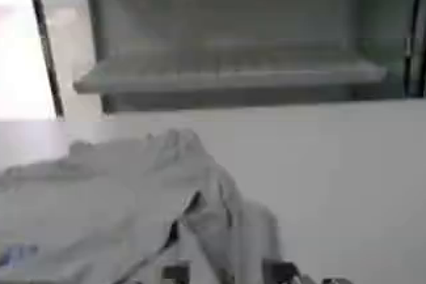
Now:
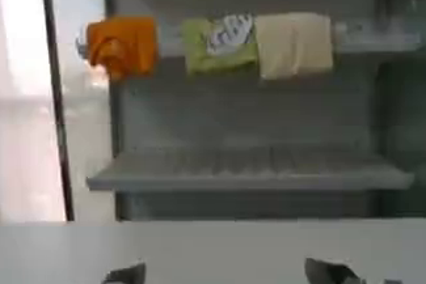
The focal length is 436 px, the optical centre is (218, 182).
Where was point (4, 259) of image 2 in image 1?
[10, 148]
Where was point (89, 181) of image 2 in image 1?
[76, 85]
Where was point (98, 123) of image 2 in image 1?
[79, 26]
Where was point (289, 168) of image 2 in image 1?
[267, 66]
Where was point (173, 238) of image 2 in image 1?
[157, 126]
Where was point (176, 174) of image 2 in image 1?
[159, 75]
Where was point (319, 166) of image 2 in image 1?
[297, 63]
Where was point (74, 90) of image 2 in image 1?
out of view
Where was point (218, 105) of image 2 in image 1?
[198, 4]
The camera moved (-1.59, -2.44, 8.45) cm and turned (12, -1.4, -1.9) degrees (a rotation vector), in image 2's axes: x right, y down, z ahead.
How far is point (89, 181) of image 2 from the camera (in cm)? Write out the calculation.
Match in image 1: (76, 85)
Lens distortion: small
With the camera's turn undone = (76, 85) rotated by (-12, 1.4, 1.9) degrees = (93, 174)
Disparity in y = 174 − 181 = -7 px, too small to triangulate
Depth by eye ≈ 121.3 cm
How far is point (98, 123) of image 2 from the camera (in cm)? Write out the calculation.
Match in image 1: (79, 26)
Lens distortion: small
With the camera's turn undone = (79, 26) rotated by (-12, 1.4, 1.9) degrees = (101, 120)
Disparity in x = 101 − 98 = 3 px, too small to triangulate
Depth by eye ≈ 137.3 cm
